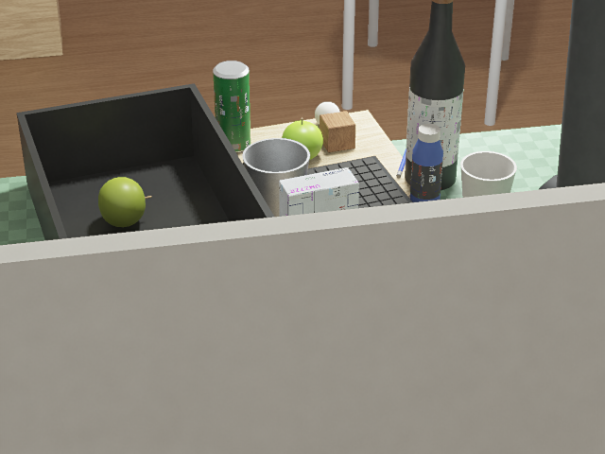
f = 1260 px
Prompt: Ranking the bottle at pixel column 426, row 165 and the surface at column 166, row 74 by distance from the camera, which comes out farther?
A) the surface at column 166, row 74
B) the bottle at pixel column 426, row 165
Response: A

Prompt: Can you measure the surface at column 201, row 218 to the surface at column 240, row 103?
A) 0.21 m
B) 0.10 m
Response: A

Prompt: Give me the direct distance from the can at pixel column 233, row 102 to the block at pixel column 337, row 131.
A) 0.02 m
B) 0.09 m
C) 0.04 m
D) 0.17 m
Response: D

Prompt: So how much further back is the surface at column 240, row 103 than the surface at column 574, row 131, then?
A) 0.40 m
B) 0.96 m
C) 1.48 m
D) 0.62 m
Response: A

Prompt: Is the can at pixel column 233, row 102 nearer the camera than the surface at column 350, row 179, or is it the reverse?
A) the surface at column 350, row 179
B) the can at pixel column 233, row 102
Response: A

